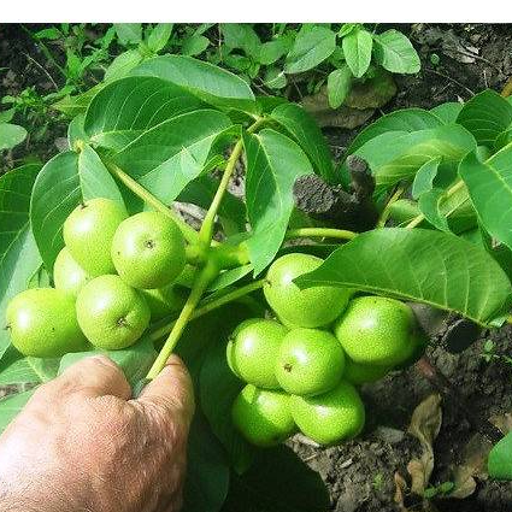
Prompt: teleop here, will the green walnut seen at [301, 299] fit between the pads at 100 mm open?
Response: yes

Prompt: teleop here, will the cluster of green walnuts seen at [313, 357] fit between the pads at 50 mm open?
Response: no

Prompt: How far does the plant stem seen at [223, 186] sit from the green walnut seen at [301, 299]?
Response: around 88 mm

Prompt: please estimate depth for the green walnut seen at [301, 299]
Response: around 638 mm

